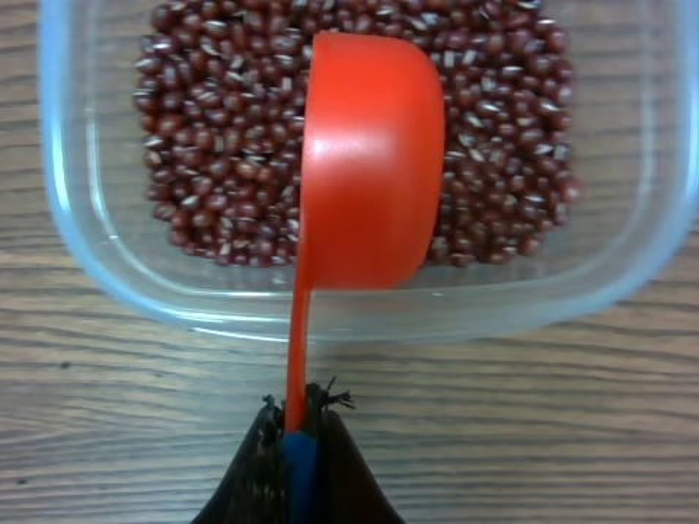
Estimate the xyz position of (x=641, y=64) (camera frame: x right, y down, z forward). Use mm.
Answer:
(112, -76, 191)

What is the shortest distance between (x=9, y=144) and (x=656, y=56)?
25.6cm

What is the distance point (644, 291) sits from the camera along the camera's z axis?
0.19m

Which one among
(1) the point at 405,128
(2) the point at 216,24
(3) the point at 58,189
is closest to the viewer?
(1) the point at 405,128

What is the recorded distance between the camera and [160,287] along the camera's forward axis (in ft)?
0.59

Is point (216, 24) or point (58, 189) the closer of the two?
point (216, 24)

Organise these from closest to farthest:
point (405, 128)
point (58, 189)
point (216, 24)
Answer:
point (405, 128) → point (216, 24) → point (58, 189)

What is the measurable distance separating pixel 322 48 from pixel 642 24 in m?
0.15

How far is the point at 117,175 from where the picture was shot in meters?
0.18

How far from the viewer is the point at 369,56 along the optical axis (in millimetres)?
101

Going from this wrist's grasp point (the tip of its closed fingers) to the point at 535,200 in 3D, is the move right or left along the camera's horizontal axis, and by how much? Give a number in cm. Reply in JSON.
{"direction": "right", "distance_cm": 6.6}

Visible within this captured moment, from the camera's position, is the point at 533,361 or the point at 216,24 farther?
the point at 533,361

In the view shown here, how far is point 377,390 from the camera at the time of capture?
0.19 m

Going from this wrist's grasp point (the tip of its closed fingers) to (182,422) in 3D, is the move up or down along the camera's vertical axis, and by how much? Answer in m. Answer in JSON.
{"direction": "down", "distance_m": 0.030}

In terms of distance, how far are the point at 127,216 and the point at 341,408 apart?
0.372 ft

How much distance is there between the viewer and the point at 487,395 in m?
0.19

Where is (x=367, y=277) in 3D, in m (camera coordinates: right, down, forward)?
(0.004, 0.003, 0.107)

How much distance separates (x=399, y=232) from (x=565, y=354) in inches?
4.88

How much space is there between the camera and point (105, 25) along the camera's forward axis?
17.9 cm

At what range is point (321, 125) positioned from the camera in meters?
0.09

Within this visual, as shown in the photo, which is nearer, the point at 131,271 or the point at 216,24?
the point at 216,24

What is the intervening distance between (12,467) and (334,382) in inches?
5.35

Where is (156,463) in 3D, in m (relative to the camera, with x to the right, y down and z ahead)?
(-0.078, 0.081, 0.184)

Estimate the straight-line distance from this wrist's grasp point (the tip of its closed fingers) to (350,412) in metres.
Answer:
0.10

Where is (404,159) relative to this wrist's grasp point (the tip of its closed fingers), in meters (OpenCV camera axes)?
(0.019, -0.055, 0.002)

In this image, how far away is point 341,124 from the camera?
95 millimetres

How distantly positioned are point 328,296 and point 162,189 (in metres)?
0.07
